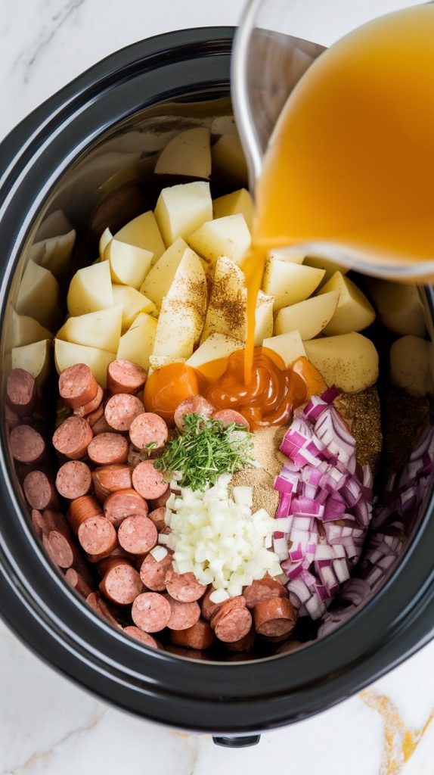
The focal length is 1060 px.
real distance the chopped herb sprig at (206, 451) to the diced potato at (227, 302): 0.10 m
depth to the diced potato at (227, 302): 0.67 m
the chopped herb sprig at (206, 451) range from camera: 0.63 m
